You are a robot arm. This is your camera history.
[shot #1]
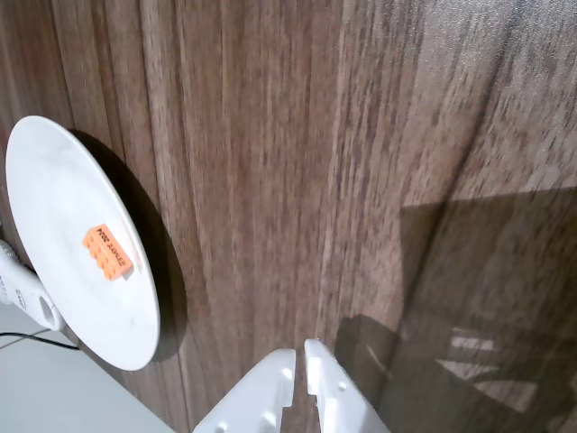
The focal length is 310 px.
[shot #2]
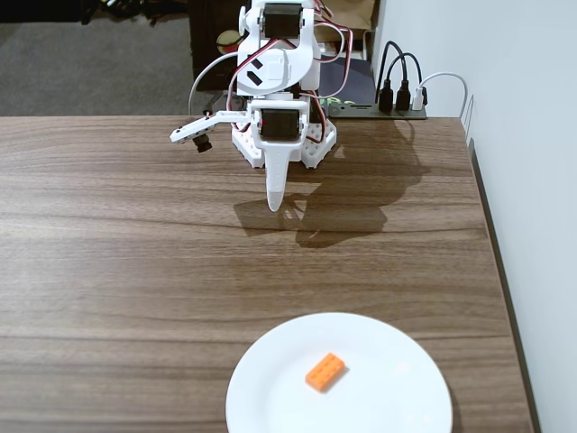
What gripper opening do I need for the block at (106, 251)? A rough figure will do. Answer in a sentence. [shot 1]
For the block at (106, 251), the width is 22 millimetres.

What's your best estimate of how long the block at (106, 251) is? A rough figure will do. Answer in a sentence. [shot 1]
Along its longest axis, the block at (106, 251) measures 43 millimetres.

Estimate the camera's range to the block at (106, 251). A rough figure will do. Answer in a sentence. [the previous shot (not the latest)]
The camera is separated from the block at (106, 251) by 228 millimetres.

